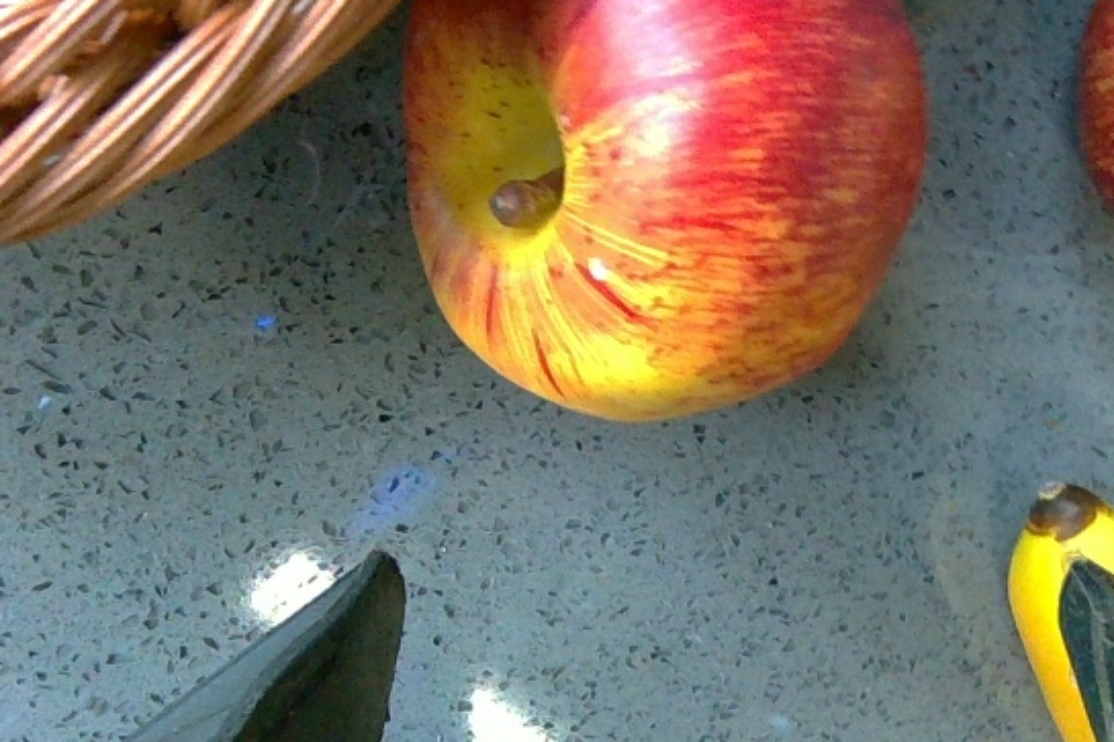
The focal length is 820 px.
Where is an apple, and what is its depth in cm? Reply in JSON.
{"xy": [663, 156], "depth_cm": 8.4}
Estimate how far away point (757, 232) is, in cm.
8.6
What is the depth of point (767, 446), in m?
0.18
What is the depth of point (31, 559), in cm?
14.8
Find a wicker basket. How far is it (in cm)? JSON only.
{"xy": [184, 31], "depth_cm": 7.5}
